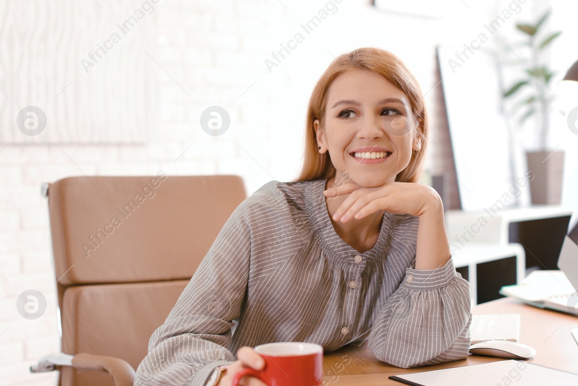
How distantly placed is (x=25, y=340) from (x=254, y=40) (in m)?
1.63

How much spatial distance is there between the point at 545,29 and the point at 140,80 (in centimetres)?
316

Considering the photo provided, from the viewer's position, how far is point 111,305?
58.2 inches

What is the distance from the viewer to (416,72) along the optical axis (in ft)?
11.7

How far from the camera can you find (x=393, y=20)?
346cm

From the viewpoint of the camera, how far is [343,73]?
121cm

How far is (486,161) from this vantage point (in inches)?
146

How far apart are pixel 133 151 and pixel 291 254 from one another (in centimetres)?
149

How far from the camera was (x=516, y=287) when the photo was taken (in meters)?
1.60

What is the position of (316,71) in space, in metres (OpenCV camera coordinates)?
(0.15, -0.63, 3.15)

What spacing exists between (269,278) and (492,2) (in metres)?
3.45

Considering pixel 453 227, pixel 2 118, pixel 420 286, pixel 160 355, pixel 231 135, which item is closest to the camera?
pixel 160 355

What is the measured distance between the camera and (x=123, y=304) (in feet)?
4.89

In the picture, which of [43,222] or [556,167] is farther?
[556,167]

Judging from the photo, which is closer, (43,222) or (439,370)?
(439,370)

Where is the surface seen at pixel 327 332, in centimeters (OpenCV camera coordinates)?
(7, 27, 114)

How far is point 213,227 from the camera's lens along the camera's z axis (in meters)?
1.62

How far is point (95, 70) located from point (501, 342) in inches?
72.6

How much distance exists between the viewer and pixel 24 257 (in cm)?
219

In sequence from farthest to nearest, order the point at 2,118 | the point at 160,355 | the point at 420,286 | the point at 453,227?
1. the point at 453,227
2. the point at 2,118
3. the point at 420,286
4. the point at 160,355

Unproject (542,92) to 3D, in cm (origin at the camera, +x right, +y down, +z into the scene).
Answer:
(168, -67, 394)

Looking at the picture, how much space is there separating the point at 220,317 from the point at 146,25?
5.75 ft
